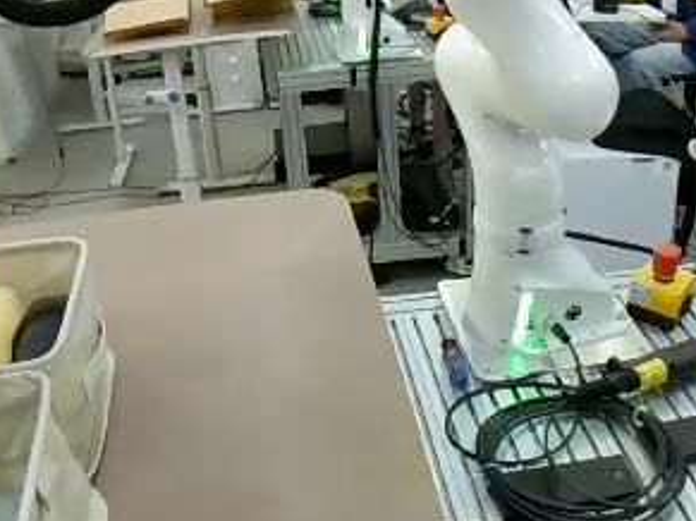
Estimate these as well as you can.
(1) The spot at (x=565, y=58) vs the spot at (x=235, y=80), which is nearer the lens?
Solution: the spot at (x=565, y=58)
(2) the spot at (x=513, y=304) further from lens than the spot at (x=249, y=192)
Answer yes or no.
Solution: no
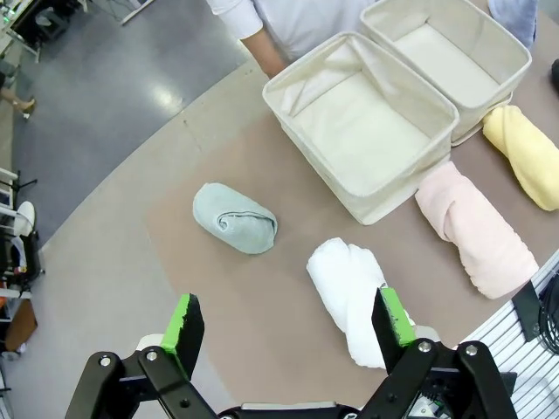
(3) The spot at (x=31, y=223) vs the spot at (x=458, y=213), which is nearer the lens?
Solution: the spot at (x=458, y=213)
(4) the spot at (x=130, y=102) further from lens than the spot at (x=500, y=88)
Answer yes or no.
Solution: yes
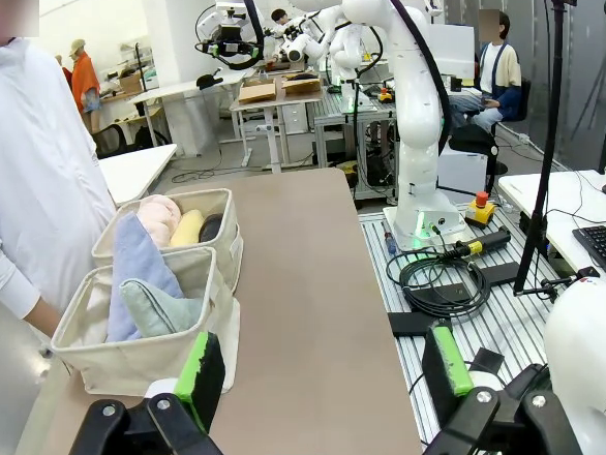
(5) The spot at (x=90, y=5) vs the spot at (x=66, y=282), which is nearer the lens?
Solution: the spot at (x=66, y=282)
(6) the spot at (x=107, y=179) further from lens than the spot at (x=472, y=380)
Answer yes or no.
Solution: yes
